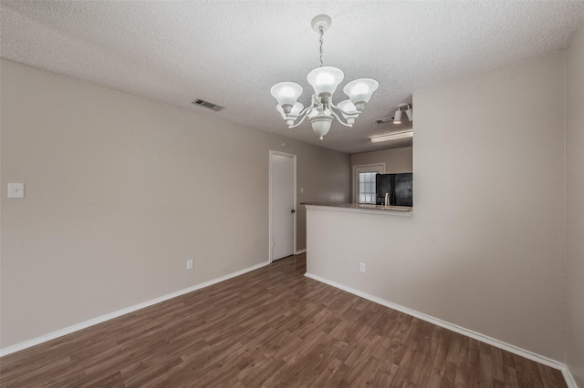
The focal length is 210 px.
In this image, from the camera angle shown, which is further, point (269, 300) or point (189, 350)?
point (269, 300)

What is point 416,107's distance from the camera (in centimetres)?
229

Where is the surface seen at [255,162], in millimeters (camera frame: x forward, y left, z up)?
(3670, 625, 546)

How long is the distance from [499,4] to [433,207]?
1573 millimetres

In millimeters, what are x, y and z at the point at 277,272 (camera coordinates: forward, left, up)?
(3484, 233, -1299)

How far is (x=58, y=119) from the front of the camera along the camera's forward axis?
1.97 meters

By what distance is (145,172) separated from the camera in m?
2.49

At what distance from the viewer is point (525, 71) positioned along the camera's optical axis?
5.67ft

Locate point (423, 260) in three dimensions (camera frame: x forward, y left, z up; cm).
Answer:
(223, -139, -70)

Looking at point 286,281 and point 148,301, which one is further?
point 286,281

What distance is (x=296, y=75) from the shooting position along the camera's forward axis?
196cm

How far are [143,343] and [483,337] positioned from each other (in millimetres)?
3033

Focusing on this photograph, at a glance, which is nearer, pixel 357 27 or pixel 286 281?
pixel 357 27

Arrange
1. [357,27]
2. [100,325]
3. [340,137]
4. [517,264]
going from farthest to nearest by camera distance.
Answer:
[340,137] > [100,325] > [517,264] > [357,27]

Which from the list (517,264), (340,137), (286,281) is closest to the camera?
(517,264)

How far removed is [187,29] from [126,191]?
6.00ft

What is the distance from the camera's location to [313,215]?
3.32 metres

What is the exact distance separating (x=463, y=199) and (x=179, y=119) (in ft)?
11.0

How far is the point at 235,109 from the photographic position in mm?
2838

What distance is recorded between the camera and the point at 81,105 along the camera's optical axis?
2086mm

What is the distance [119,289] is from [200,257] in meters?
0.90

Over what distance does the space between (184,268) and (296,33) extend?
289cm

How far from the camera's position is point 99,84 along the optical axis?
2.17 meters
